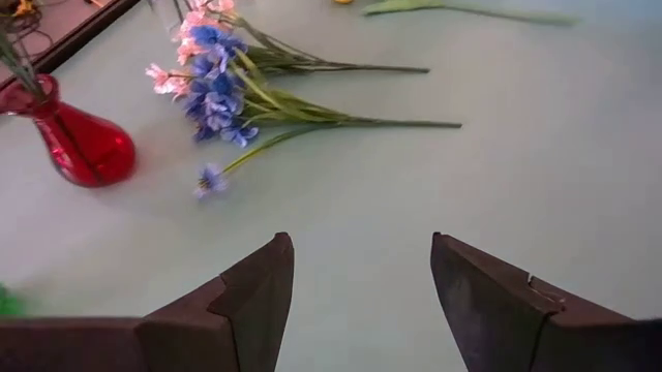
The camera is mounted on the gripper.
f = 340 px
Estimate the position of the red vase with respect to the gripper's fingertips: three numbers x, y, z in m, camera axes x right, y down, z forward. Answer: (-0.227, -0.055, 0.186)
What are the components, in m, of the vector that starts at the fingertips and ends at the blue flower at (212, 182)? Use camera axes x right, y down, z forward. Answer: (-0.119, -0.025, 0.190)
